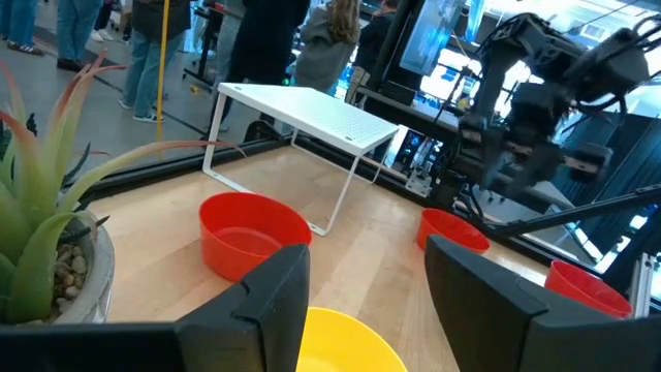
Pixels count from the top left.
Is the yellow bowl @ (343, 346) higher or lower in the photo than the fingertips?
In the photo, the yellow bowl @ (343, 346) appears lower than the fingertips.
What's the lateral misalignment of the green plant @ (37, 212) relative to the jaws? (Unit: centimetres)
About 15.7 centimetres left.
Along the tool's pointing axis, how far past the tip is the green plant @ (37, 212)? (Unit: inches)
2.1 inches from the fingertips.
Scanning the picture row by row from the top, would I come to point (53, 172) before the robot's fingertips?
Yes.
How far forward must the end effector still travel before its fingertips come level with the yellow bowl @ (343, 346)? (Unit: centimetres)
That'd be 11.0 centimetres.
